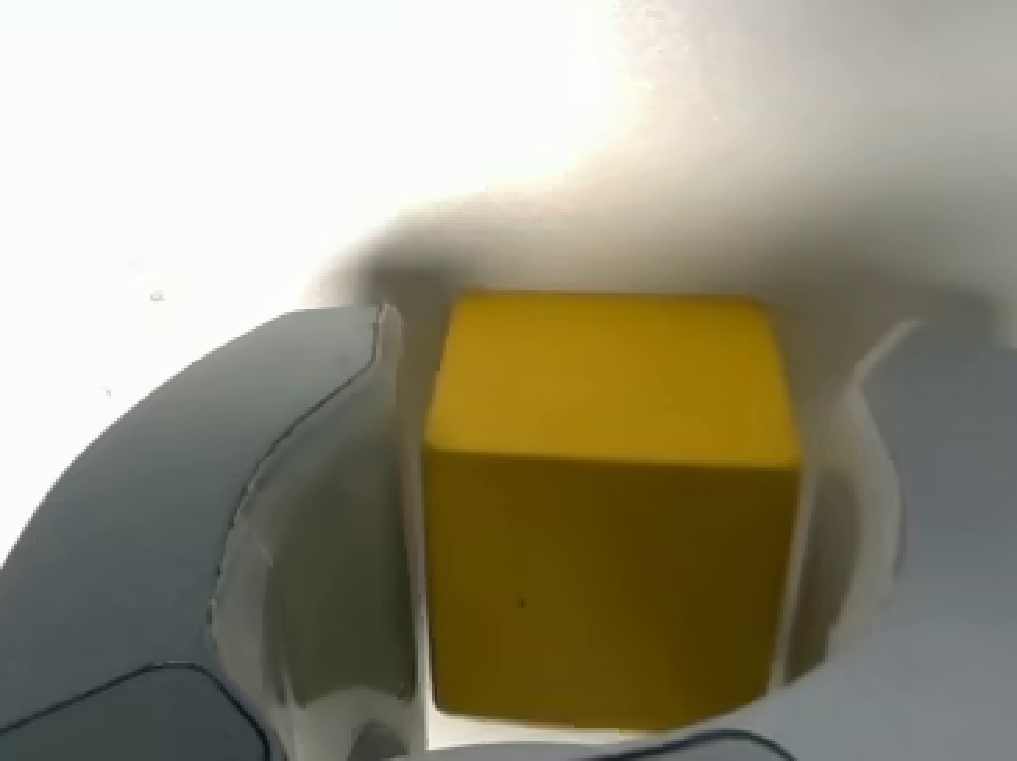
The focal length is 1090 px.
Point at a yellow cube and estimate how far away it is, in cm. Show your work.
Position in the image: (611, 508)
Endpoints: (426, 508), (794, 517)
Span in the image = sqrt((794 - 426)^2 + (517 - 508)^2) = 368 px
Actual span: about 3.8 cm
Depth = focal length * actual span / span in the image = 1090 * 3.8 / 368 = 11.3 cm
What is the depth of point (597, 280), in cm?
14.6
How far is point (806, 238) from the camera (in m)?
0.138
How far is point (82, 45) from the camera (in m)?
0.142
